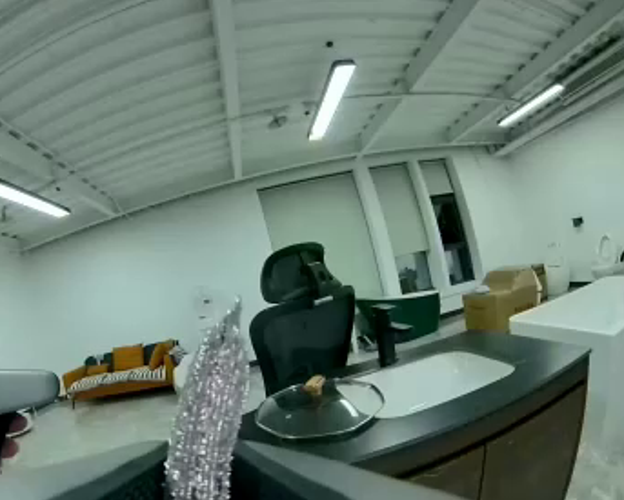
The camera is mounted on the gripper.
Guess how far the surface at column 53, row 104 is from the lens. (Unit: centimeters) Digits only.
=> 146.5
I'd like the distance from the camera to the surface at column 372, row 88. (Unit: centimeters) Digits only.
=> 309.3
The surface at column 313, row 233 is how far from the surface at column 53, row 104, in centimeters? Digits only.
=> 353.5
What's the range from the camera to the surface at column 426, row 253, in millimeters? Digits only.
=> 4772
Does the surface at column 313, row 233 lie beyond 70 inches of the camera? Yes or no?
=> Yes
